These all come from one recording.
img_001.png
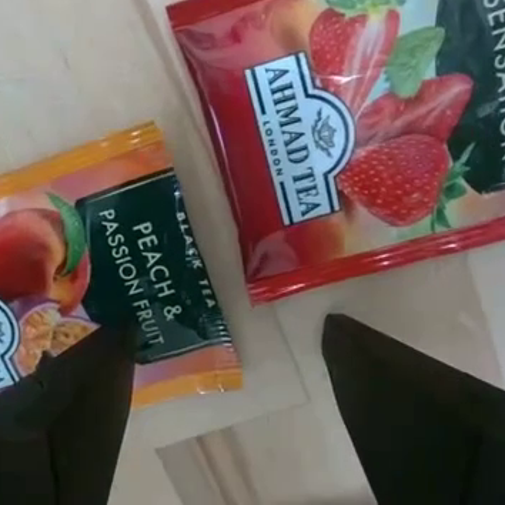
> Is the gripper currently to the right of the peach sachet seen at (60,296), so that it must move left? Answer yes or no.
yes
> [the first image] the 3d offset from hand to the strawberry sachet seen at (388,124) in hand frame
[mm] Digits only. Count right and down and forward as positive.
(+28, -47, -6)
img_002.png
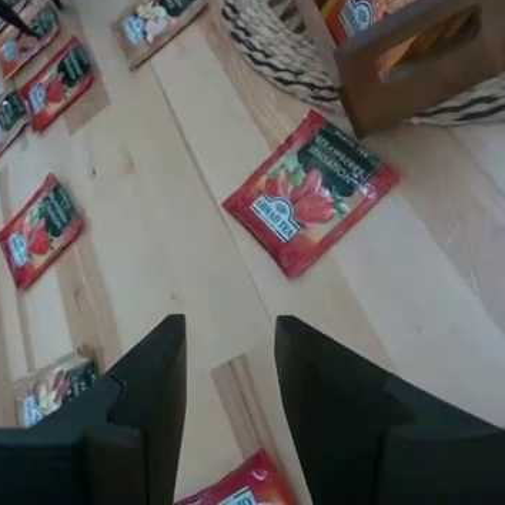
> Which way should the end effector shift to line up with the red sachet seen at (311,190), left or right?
right
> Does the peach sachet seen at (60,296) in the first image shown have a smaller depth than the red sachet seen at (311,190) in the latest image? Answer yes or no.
yes
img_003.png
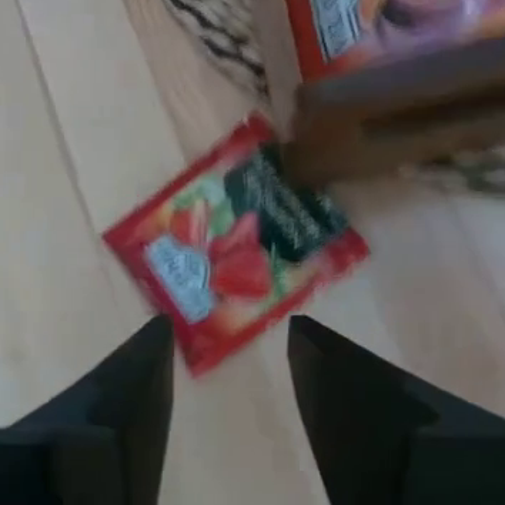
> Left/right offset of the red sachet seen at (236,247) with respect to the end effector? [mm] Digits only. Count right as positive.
+7
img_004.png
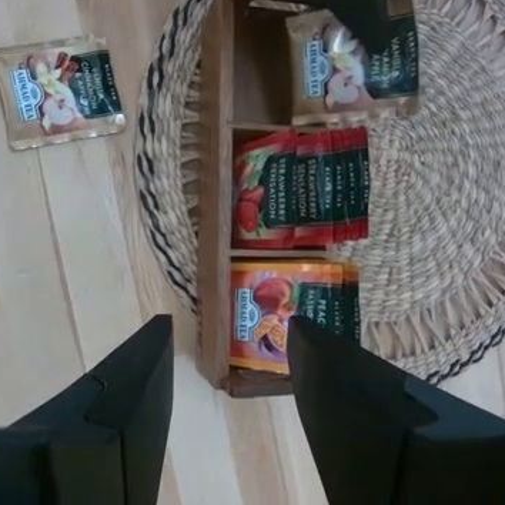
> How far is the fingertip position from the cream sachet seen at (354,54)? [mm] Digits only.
227
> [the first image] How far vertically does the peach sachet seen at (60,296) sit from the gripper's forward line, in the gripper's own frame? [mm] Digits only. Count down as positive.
-9
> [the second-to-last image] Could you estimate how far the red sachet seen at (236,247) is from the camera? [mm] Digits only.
166
